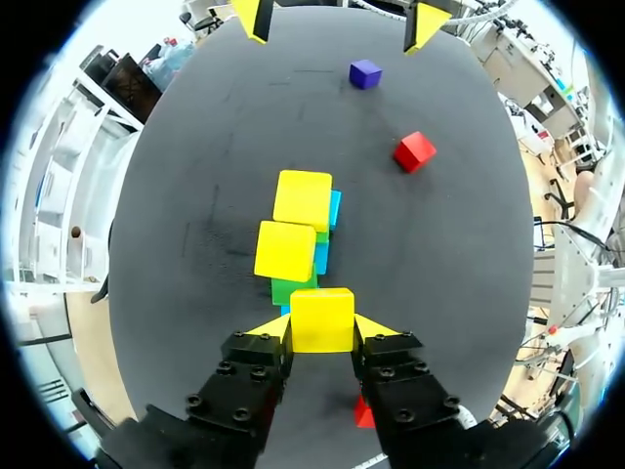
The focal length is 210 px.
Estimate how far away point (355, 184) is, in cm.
20.8
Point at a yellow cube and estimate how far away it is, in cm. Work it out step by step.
Position in the image: (321, 315)
Endpoints: (291, 321), (355, 319)
Size in the image = √((355 − 291)² + (321 − 319)²) = 64 px
True size ≈ 3.2 cm
Distance = focal length × true size ÷ size in the image = 210 × 3.2 ÷ 64 = 10.5 cm
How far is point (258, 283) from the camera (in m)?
0.197
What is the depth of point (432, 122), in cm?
21.8
